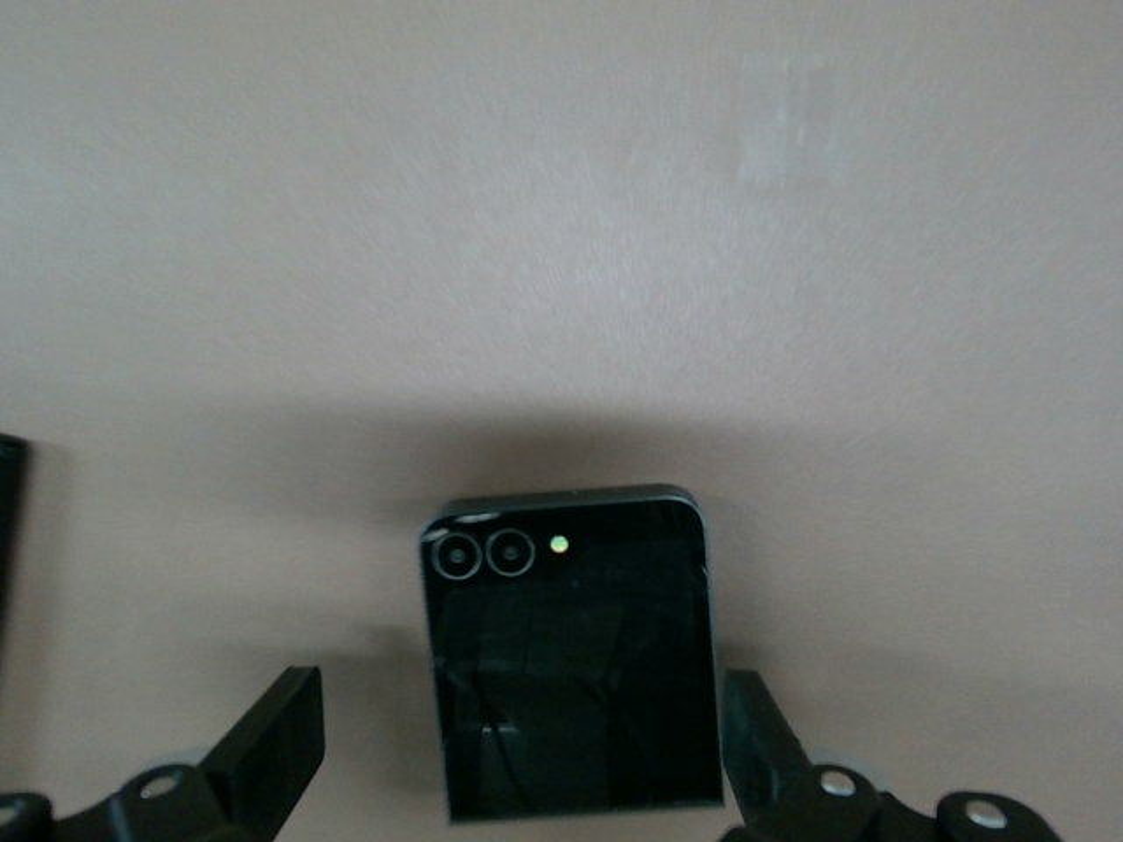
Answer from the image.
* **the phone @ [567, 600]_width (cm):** 6.7
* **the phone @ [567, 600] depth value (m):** 0.160
